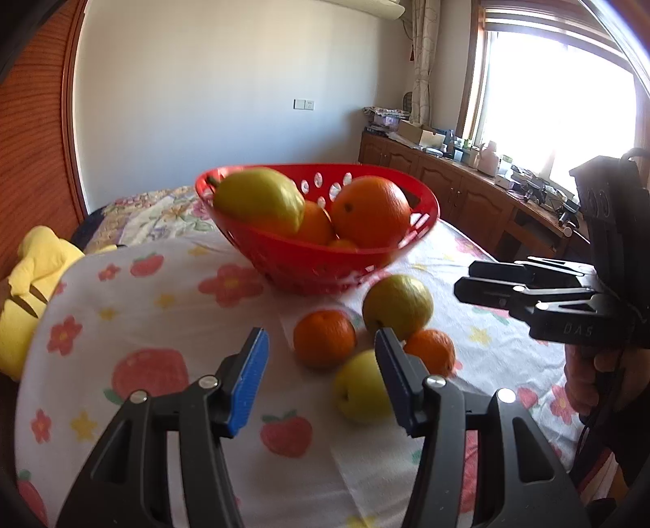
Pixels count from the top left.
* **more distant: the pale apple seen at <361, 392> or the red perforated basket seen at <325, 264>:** the red perforated basket
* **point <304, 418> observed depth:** 5.9 inches
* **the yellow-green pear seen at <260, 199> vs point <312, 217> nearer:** the yellow-green pear seen at <260, 199>
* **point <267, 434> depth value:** 5.4 inches
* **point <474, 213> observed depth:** 48.4 inches
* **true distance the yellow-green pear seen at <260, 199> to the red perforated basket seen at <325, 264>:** 2.4 inches
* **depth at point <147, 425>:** 1.9 inches
